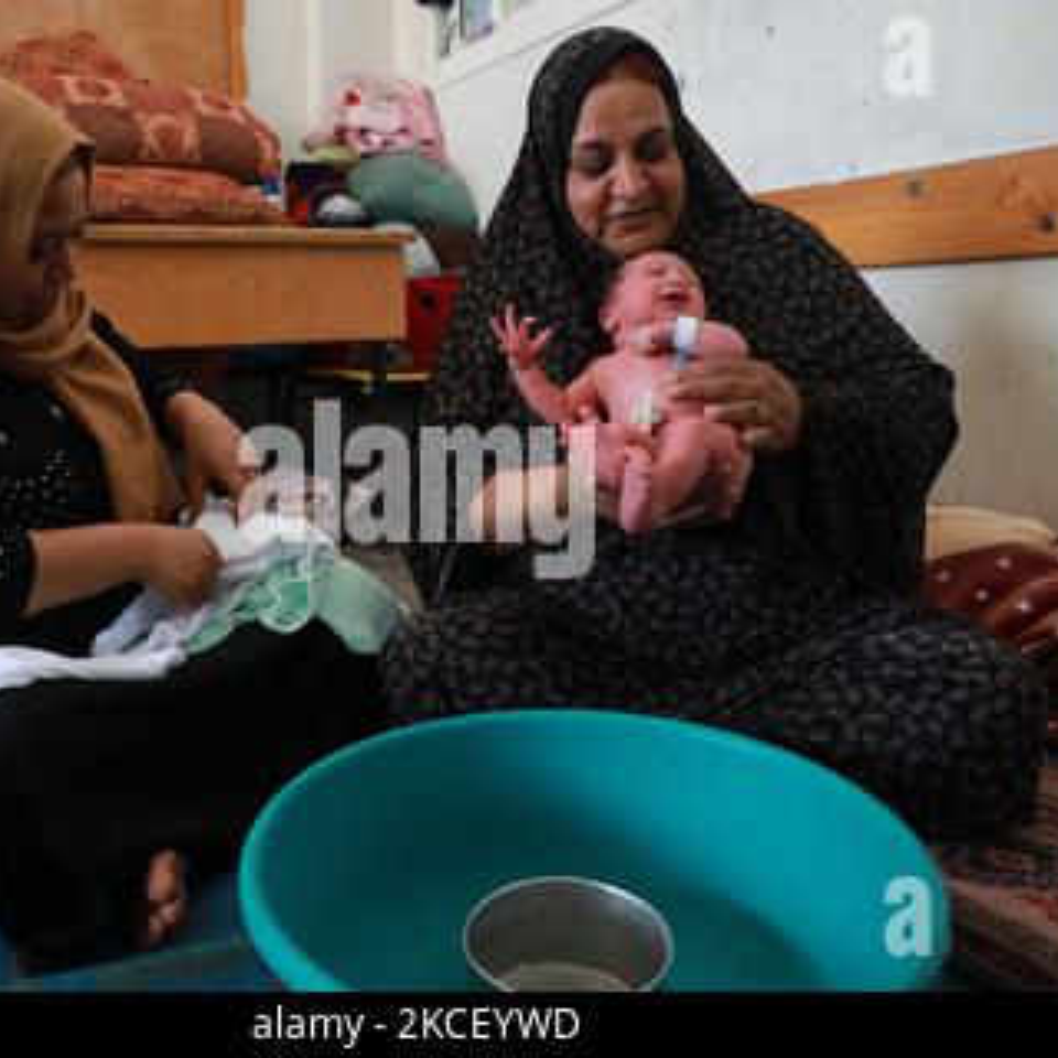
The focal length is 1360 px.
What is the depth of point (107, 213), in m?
2.146
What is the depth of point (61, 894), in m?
1.202
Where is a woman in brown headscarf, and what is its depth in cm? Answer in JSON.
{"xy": [8, 527], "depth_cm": 134.9}
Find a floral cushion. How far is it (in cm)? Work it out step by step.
Location: (160, 123)
Opposite edges: (21, 81), (276, 153)
Size in pixels = √((276 - 21)² + (153 - 81)²) = 265 px
True size ≈ 47.7 cm
Depth = focal length × true size / size in pixels = 1360 × 47.7 / 265 = 244.8 cm
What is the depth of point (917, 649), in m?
1.284
